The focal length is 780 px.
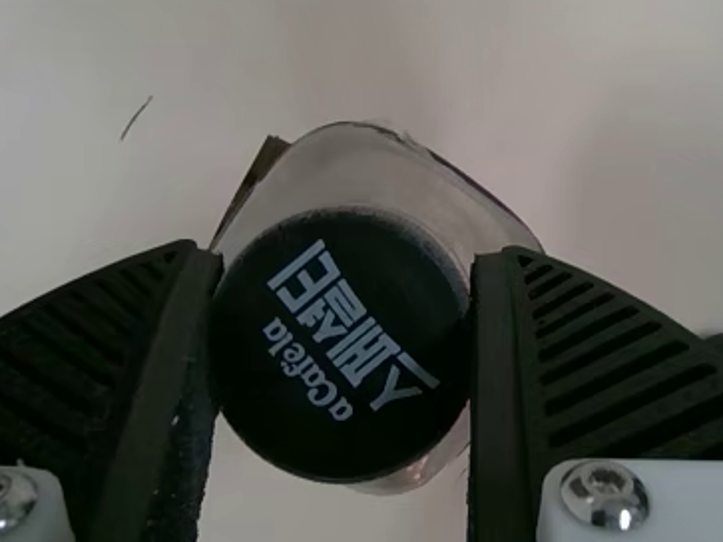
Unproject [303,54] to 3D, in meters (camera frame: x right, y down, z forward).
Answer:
(-0.025, -0.093, 0.328)

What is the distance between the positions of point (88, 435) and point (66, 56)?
11.66 inches

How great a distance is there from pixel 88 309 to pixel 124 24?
0.27 metres

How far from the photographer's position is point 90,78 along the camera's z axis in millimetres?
339

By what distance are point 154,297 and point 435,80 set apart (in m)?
0.23

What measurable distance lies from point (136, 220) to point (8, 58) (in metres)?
0.10

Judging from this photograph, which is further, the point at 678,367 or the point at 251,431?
the point at 251,431

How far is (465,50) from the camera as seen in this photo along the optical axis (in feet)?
1.05

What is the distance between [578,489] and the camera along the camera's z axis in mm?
69

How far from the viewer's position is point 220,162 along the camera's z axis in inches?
13.05

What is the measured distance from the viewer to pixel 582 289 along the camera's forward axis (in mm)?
113

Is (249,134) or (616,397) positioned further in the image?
(249,134)

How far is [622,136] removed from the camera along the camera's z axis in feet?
1.02

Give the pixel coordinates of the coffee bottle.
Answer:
(385, 172)

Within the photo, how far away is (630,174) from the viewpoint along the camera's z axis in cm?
31.0

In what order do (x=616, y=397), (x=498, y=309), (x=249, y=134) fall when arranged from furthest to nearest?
(x=249, y=134) > (x=498, y=309) > (x=616, y=397)

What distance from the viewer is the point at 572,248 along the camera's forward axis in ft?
1.03

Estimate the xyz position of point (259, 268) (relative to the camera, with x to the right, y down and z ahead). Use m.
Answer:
(-0.015, -0.001, 0.115)
